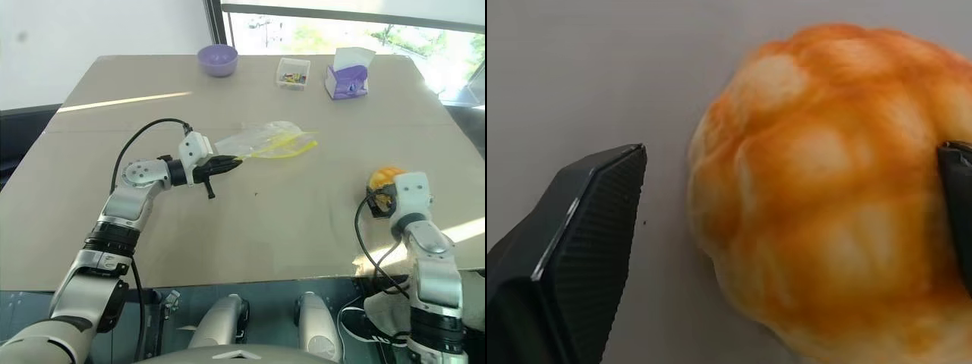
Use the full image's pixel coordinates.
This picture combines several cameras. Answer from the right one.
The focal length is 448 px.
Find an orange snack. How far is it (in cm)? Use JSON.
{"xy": [859, 240], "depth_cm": 7.9}
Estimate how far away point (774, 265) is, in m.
0.082
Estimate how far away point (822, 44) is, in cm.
10.1
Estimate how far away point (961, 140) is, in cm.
9.1
